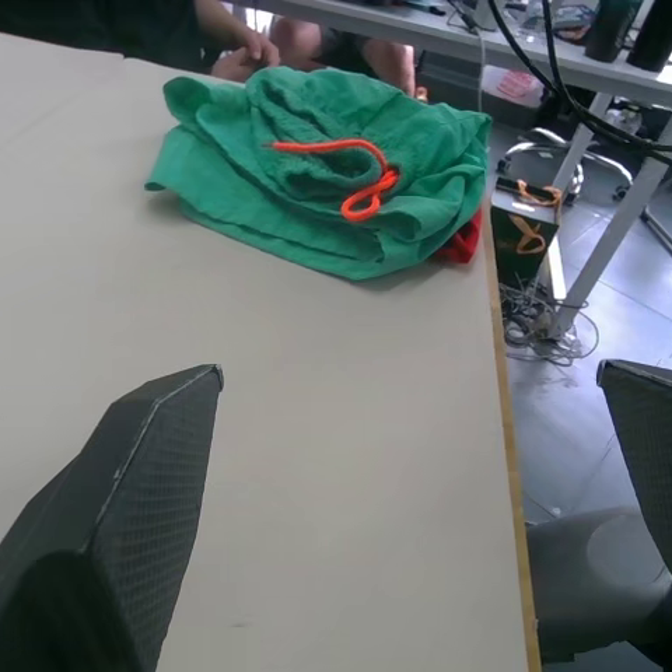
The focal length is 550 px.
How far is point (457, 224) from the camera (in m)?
0.371
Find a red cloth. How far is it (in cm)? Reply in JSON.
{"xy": [457, 251], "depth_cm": 38.8}
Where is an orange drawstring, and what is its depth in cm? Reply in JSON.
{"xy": [388, 178], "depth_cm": 38.7}
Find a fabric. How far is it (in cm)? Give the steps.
Position in the image: (258, 195)
Edge pixels: (178, 120), (471, 215)
Span in the image = sqrt((471 - 178)^2 + (215 - 120)^2) = 308 px
Actual span ≈ 23.3 cm
Depth = focal length * actual span / span in the image = 550 * 23.3 / 308 = 41.6 cm
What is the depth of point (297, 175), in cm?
38.8
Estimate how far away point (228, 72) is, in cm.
93.1
